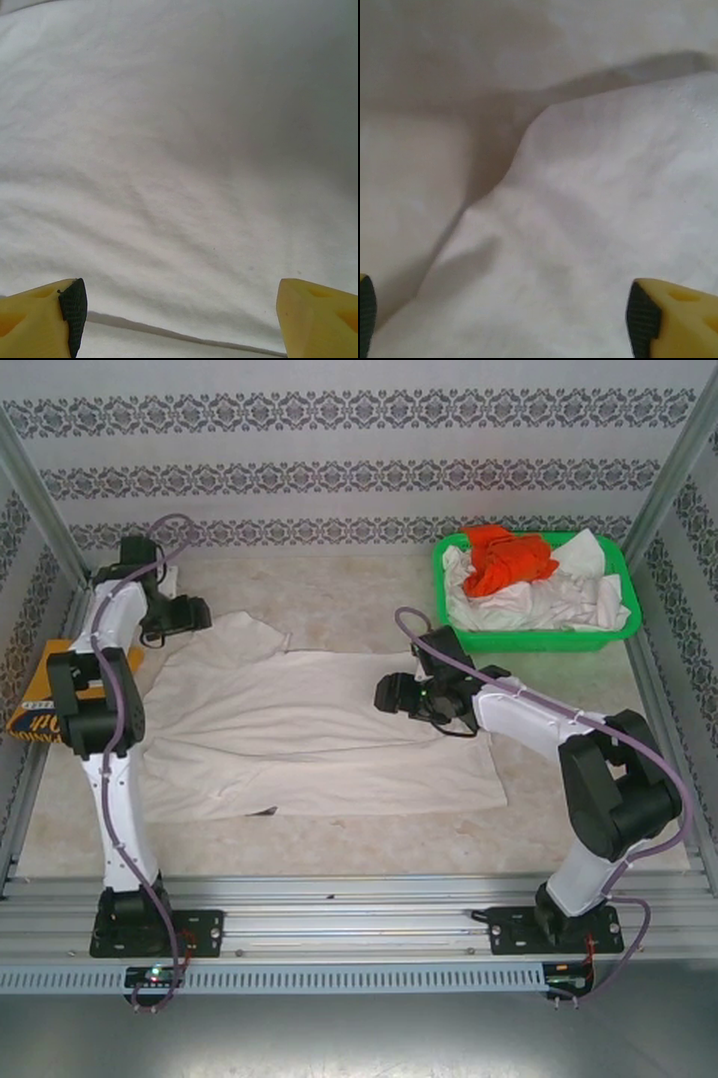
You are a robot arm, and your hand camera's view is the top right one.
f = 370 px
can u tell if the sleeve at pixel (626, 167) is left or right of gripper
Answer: Right.
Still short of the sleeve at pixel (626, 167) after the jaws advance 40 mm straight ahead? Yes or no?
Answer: Yes.
